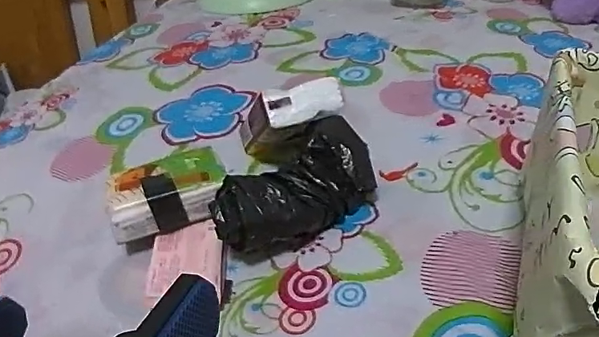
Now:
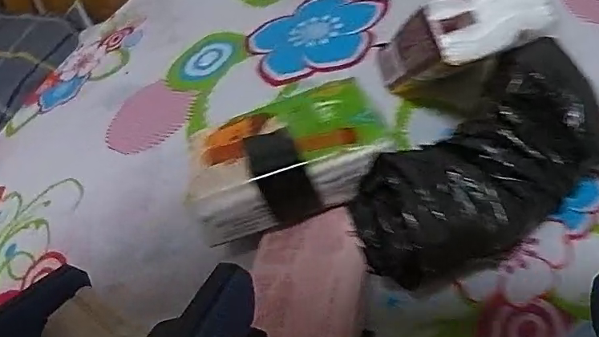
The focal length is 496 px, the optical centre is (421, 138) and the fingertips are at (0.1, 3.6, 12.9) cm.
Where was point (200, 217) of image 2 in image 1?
[112, 222]
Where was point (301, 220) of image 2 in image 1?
[177, 228]
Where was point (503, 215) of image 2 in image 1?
[295, 211]
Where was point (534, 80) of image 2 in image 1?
[323, 139]
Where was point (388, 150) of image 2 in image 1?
[232, 176]
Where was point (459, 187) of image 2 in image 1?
[272, 196]
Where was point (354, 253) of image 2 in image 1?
[211, 235]
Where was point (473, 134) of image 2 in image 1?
[286, 171]
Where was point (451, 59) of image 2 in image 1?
[273, 125]
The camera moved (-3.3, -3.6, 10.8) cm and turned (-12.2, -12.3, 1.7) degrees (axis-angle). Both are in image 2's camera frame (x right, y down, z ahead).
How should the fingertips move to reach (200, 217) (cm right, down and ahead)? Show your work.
Same point in image 1: (112, 222)
Lens distortion: too large to triangulate
Estimated depth ≈ 14.6 cm
Right of the camera ≈ -7.1 cm
Down from the camera ≈ 2.5 cm
From the fingertips = (right, down, depth) - fingertips = (-7.1, 2.5, 14.6) - (0.1, 3.6, 12.9) = (-7.2, -1.1, 1.7) cm
Between the fingers? no
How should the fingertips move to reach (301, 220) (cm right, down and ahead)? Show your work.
Same point in image 1: (177, 228)
Lens distortion: too large to triangulate
Estimated depth ≈ 15.6 cm
Right of the camera = (x - centre x) · depth / focal length = (301 - 421) · 15.6 / 496 = -3.8 cm
Down from the camera = (y - centre y) · depth / focal length = (220 - 138) · 15.6 / 496 = 2.6 cm
From the fingertips = (right, down, depth) - fingertips = (-3.8, 2.6, 15.6) - (0.1, 3.6, 12.9) = (-3.9, -1.0, 2.7) cm
Between the fingers? no
